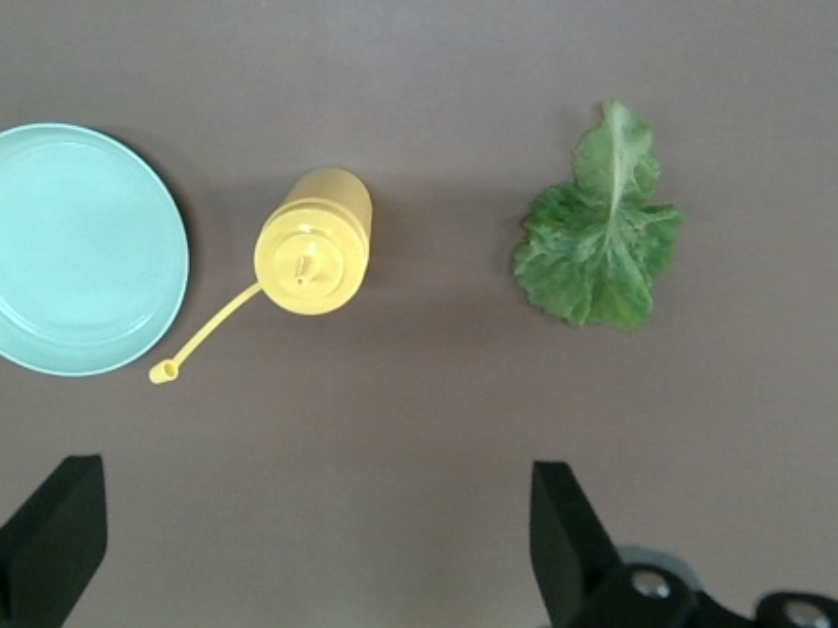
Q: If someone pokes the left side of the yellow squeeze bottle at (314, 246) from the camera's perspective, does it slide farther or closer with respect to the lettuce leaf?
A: closer
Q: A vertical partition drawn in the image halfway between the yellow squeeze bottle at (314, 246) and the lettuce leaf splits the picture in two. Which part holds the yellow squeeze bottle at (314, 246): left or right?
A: left
